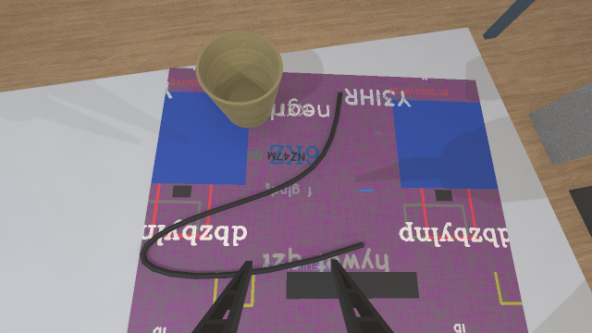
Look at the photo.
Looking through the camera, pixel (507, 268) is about 297 millimetres away.
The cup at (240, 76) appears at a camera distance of 320 millimetres.
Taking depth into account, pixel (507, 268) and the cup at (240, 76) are 380 millimetres apart.
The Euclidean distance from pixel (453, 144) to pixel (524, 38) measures 1750 millimetres.
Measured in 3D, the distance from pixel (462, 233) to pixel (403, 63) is 234 millimetres.
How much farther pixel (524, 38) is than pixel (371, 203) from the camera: 1191 millimetres.
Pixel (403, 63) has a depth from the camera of 367 millimetres.
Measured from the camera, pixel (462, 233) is 305 millimetres away.
